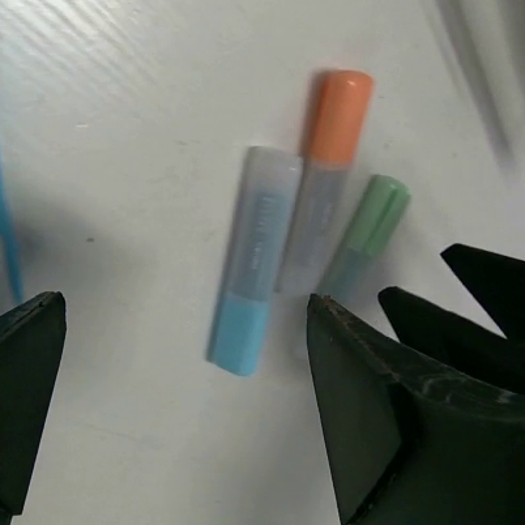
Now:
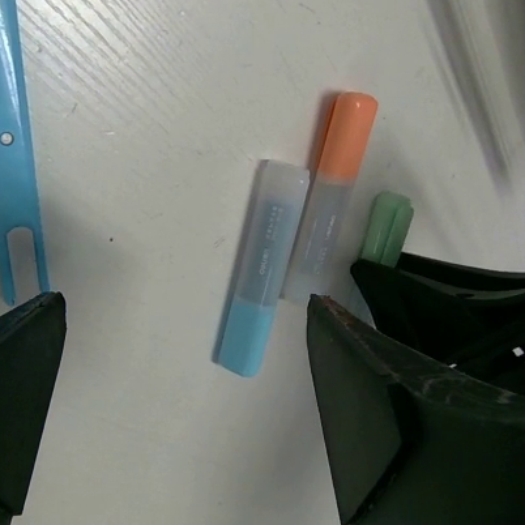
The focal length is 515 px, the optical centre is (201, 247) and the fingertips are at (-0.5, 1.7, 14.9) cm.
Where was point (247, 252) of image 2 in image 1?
[238, 246]
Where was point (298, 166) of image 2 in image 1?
[289, 152]
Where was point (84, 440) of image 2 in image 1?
[75, 446]
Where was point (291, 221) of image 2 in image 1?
[284, 211]
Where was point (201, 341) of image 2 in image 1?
[193, 340]
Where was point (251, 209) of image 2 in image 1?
[241, 201]
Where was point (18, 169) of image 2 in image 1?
out of view
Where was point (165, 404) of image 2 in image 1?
[158, 406]
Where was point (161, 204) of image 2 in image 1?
[143, 199]
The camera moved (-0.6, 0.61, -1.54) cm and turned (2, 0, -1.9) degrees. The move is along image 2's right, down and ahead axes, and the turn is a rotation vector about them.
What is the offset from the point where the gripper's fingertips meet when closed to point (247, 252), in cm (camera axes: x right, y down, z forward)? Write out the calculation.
Match in image 1: (238, 246)
Lens distortion: small
Corrected for the turn = (238, 246) rotated by (-2, 0, 1.9) degrees = (238, 265)
Disparity in y = 265 − 252 = 13 px
Pixels from centre = 265 − 247 = 18 px
Depth = (focal length × move down − pixels from centre × move ahead) / disparity = (515 × 0.61 − 18 × (-1.54)) / 13 = (314.15 − (-27.72)) / 13 = 341.87 / 13 = 26.3 cm
Right of the camera = (x − centre x) × depth / focal length = (247 − 201) × 26.3 / 515 = 2.3 cm
Down from the camera = (y − centre y) × depth / focal length = (252 − 247) × 26.3 / 515 = 0.3 cm
Offset = (right, down, depth) − fingertips = (2.3, 0.3, 26.3) − (-0.5, 1.7, 14.9) = (2.8, -1.4, 11.4) cm
If I closed now, would that point be between the fingertips? no
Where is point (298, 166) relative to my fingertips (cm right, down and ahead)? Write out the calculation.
Match in image 1: (289, 152)
Lens distortion: small
Corrected for the turn = (289, 152) rotated by (-2, 0, 1.9) degrees = (291, 173)
Disparity in x = 291 − 298 = -7 px, too small to triangulate
Depth ≈ 25.4 cm
Right of the camera = (x − centre x) × depth / focal length = (298 − 201) × 25.4 / 515 = 4.8 cm
Down from the camera = (y − centre y) × depth / focal length = (166 − 247) × 25.4 / 515 = -4.0 cm
Offset = (right, down, depth) − fingertips = (4.8, -4.0, 25.4) − (-0.5, 1.7, 14.9) = (5.3, -5.7, 10.5) cm
If I closed now, would that point be between the fingertips? no
